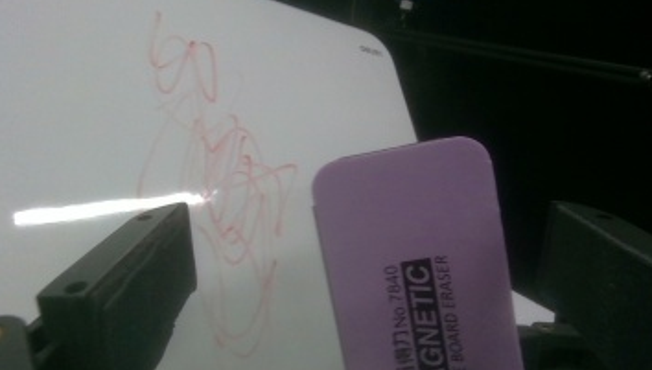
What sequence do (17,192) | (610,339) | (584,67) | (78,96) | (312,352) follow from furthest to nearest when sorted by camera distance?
(584,67)
(312,352)
(78,96)
(17,192)
(610,339)

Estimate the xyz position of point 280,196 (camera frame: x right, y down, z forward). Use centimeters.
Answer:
(-2.6, 0.7, 23.3)

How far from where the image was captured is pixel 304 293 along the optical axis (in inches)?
8.70

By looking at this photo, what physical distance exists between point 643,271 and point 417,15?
3.643 feet

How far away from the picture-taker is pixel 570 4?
84.0cm

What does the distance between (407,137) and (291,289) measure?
0.607 ft

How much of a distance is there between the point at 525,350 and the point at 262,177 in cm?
15.3

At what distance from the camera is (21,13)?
0.174m

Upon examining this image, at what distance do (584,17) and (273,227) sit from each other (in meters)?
0.904

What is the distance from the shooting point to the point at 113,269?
0.213 ft

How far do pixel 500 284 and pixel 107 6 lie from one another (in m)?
0.218

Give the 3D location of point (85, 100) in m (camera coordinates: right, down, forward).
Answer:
(-0.108, -0.038, 0.179)

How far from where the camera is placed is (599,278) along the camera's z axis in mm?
78

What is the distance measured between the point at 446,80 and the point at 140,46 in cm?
92.7

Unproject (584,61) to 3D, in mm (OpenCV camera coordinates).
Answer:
(537, -256, 827)

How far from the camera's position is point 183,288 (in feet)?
0.293

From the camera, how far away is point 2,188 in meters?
0.148

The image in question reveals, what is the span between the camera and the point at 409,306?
0.108 m

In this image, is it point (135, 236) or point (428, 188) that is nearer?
point (135, 236)

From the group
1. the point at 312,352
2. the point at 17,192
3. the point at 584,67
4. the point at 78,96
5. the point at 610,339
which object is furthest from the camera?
the point at 584,67

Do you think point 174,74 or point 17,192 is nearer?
point 17,192

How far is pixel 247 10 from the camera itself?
267 millimetres

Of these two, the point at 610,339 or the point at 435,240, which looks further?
the point at 435,240
